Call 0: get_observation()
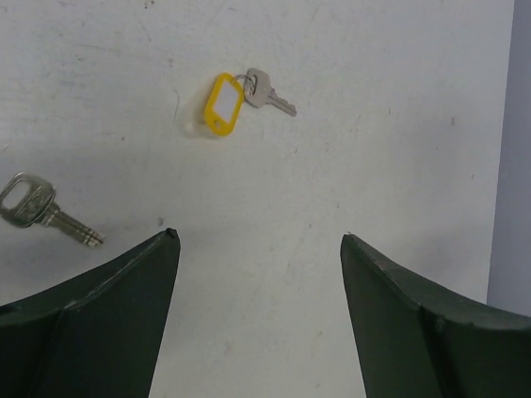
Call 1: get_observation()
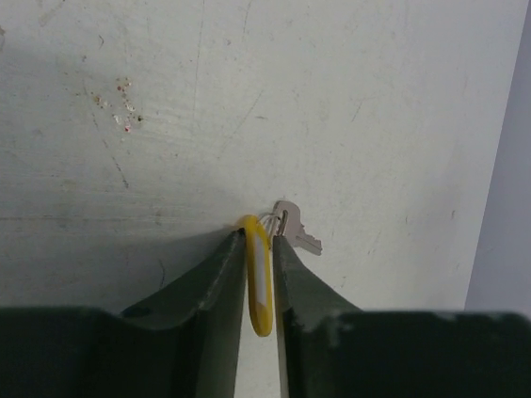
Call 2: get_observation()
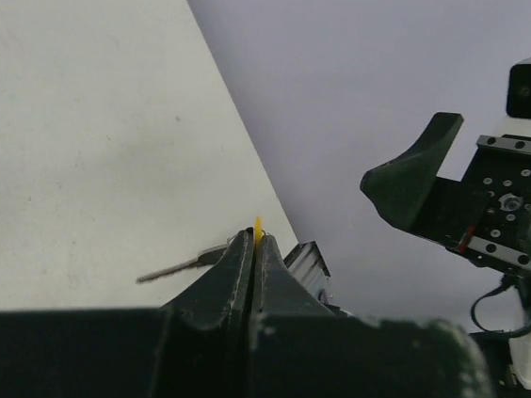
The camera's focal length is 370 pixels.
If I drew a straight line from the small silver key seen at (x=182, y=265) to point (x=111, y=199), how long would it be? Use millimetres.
~137 mm

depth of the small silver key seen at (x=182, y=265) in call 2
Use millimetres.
~527 mm

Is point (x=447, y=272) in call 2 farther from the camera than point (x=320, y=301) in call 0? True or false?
true

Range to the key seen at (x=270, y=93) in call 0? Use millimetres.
~262 mm

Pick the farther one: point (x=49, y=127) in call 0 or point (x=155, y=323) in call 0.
point (x=49, y=127) in call 0

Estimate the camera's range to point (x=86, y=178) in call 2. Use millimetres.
~445 mm

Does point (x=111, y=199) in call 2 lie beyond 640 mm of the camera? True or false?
false

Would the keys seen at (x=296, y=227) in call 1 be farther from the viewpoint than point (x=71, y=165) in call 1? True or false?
true

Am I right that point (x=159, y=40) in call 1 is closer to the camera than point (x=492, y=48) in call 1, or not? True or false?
true

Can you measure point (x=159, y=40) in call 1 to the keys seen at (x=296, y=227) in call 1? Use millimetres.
~105 mm

